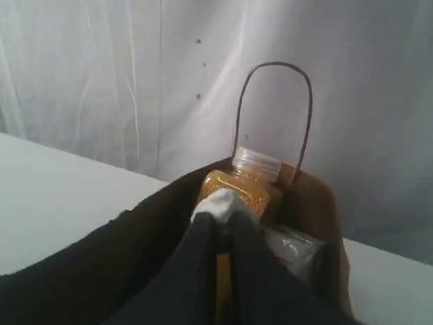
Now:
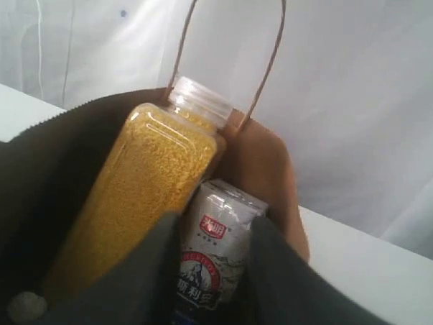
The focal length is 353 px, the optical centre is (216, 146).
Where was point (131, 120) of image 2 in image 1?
[205, 183]
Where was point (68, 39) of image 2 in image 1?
[158, 121]
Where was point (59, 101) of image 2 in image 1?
[154, 171]
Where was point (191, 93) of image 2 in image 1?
[246, 158]
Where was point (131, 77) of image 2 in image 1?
[209, 145]
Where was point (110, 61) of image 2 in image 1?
[191, 134]
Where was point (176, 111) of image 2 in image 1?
[238, 173]
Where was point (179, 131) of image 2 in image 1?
[240, 187]
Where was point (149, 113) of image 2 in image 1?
[218, 177]
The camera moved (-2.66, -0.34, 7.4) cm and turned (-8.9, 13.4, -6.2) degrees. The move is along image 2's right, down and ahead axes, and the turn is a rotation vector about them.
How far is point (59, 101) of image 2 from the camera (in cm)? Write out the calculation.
Same point in image 1: (154, 171)
Lens distortion: small
Corrected for the turn = (154, 171) rotated by (8.9, -13.4, 6.2) degrees = (64, 104)
Parallax in x = 64 − 59 = 5 px, too small to triangulate
Depth ≈ 67.3 cm
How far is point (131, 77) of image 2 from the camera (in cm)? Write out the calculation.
Same point in image 1: (209, 145)
Lens distortion: small
Corrected for the turn = (209, 145) rotated by (8.9, -13.4, 6.2) degrees = (127, 83)
Parallax in y = 83 − 77 = 6 px, too small to triangulate
Depth ≈ 60.3 cm
